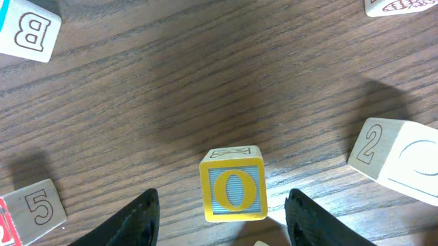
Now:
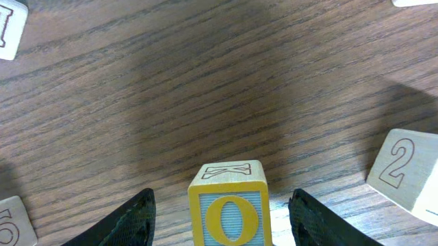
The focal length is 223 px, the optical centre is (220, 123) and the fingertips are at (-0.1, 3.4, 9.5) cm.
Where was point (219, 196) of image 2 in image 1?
[224, 170]
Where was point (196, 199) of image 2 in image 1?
[206, 173]
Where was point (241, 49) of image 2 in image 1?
[241, 52]
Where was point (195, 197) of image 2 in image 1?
[205, 171]
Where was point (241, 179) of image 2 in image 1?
[242, 156]
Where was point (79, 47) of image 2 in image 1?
[104, 51]
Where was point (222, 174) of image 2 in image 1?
[226, 154]
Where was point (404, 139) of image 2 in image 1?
[375, 125]
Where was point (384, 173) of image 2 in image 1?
[360, 153]
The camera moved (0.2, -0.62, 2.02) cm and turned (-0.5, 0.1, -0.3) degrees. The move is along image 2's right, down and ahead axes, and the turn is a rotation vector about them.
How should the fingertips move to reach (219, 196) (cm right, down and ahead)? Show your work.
Same point in image 1: (224, 170)
Lens distortion: small
Without the rotation = (224, 170) rotated by (0.5, -0.1, 0.3) degrees = (223, 168)
Shift in y = 168 - 196 = -28 px
Pixels from centre = 168 - 123 = 45 px
Depth = (focal length * move down - pixels from centre * move ahead) / shift = (223 * (-0.62) - 45 * 2.02) / (-28) = (-138.26 - 90.9) / (-28) = -229.16 / (-28) = 8.2 cm
Right of the camera = (x - centre x) * depth / focal length = (219 - 220) * 8.2 / 223 = 0.0 cm
Down from the camera = (y - centre y) * depth / focal length = (196 - 123) * 8.2 / 223 = 2.7 cm
Offset = (right, down, depth) - fingertips = (0.0, 2.7, 8.2) - (-0.1, 3.4, 9.5) = (0.1, -0.7, -1.3) cm
Would the fingertips close on that exact spot? maybe
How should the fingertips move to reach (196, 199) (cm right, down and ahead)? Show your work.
Same point in image 1: (206, 173)
Lens distortion: small
Without the rotation = (206, 173) rotated by (0.5, -0.1, 0.3) degrees = (205, 171)
Shift in y = 171 - 199 = -28 px
Pixels from centre = 171 - 123 = 48 px
Depth = (focal length * move down - pixels from centre * move ahead) / shift = (223 * (-0.62) - 48 * 2.02) / (-28) = (-138.26 - 96.96) / (-28) = -235.22 / (-28) = 8.4 cm
Right of the camera = (x - centre x) * depth / focal length = (196 - 220) * 8.4 / 223 = -0.9 cm
Down from the camera = (y - centre y) * depth / focal length = (199 - 123) * 8.4 / 223 = 2.9 cm
Offset = (right, down, depth) - fingertips = (-0.9, 2.9, 8.4) - (-0.1, 3.4, 9.5) = (-0.8, -0.5, -1.1) cm
Would the fingertips close on that exact spot? yes
